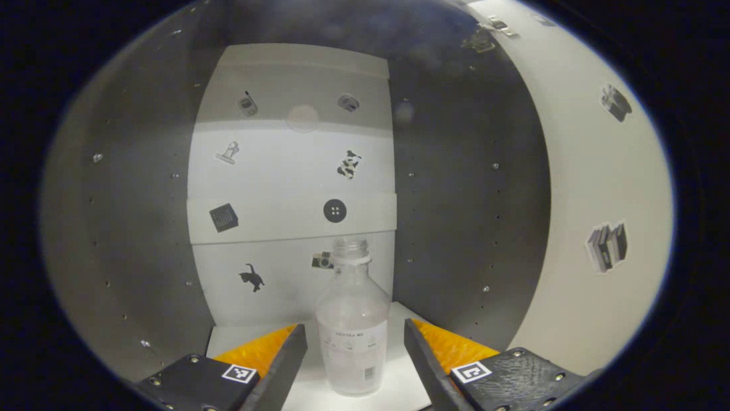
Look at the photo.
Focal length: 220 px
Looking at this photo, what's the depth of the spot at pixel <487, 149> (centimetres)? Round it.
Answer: 21 cm
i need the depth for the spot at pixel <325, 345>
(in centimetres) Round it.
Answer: 13 cm
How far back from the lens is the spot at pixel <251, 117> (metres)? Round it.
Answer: 0.28 m
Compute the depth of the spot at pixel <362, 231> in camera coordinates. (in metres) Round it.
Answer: 0.36 m
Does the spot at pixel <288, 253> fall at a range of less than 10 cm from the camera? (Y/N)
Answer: N
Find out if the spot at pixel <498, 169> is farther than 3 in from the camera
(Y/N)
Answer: Y
